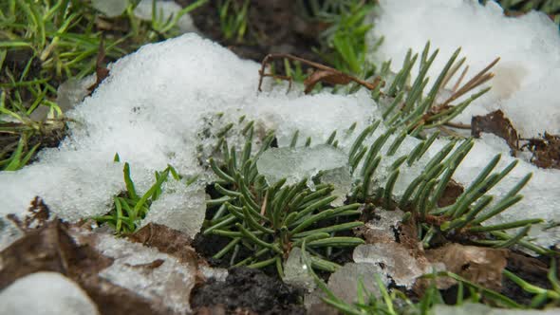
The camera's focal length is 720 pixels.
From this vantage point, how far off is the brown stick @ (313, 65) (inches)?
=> 9.3 in.
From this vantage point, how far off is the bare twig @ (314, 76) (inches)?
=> 9.4 in.
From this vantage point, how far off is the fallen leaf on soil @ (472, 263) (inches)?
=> 7.1 in.
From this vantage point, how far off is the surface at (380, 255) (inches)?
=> 7.4 in.
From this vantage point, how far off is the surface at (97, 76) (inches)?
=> 9.1 in.
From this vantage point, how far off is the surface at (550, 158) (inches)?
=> 8.5 in.
